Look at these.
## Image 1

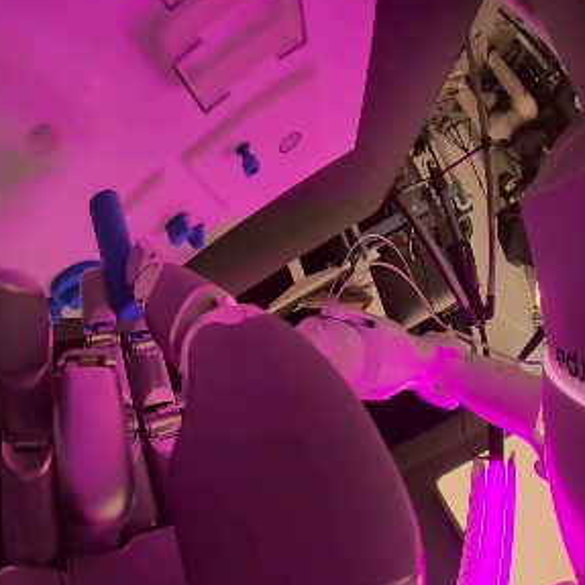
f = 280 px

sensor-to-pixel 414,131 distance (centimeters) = 39.0
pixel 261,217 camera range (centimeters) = 38.5
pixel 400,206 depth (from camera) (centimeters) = 70.7
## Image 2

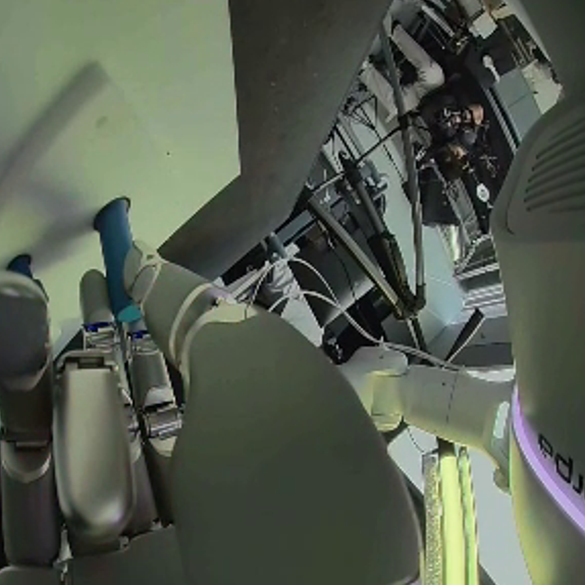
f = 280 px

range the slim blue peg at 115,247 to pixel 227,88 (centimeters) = 8.6
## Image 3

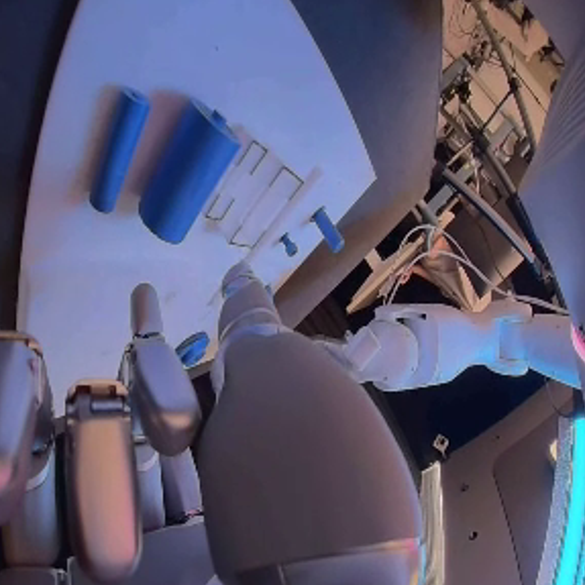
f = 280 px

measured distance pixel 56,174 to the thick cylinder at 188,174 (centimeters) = 6.5
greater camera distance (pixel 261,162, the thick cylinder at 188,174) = pixel 261,162
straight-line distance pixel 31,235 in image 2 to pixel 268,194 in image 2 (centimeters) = 31.1
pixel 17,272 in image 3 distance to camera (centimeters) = 10.2
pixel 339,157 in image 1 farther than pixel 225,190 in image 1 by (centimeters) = 9.2
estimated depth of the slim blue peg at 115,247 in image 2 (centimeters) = 10.4
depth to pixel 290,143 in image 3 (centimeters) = 21.3
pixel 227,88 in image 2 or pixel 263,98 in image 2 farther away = pixel 263,98 in image 2
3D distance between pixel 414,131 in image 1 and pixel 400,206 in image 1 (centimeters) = 33.1
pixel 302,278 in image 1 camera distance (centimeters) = 170.0
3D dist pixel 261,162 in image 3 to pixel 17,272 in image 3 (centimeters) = 16.4
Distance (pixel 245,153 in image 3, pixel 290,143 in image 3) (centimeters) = 5.7
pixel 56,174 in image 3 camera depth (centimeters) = 9.3
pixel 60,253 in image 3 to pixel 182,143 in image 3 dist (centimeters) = 8.8
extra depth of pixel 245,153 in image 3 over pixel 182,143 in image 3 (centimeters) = 4.4
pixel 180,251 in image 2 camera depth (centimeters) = 28.2
